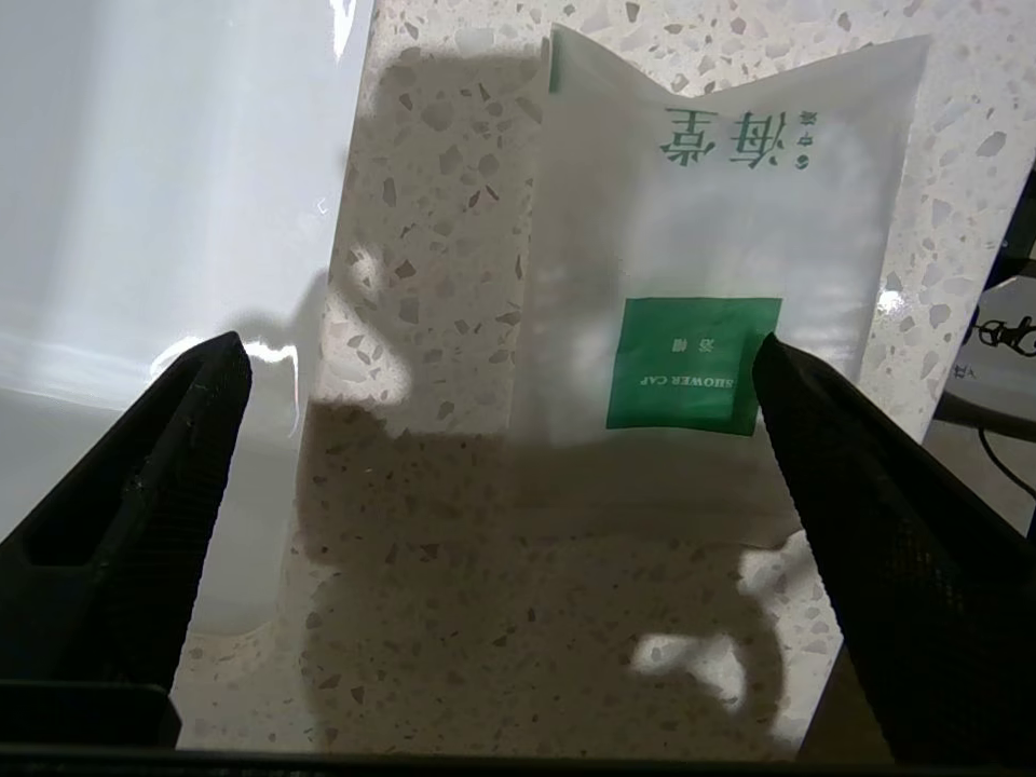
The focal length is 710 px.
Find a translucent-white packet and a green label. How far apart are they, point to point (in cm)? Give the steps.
Translucent-white packet: pixel (717, 195), depth ≈ 11.5 cm
Green label: pixel (692, 336), depth ≈ 13.0 cm
Difference across the image ≈ 2.2 cm
Depth difference = 13.0 - 11.5 = 1.5 cm
Total distance = √(difference across the image² + depth difference²) = √(2.2² + 1.5²) = 2.7 cm
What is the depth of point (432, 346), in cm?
14.1
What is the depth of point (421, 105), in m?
0.130
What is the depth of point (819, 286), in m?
0.124
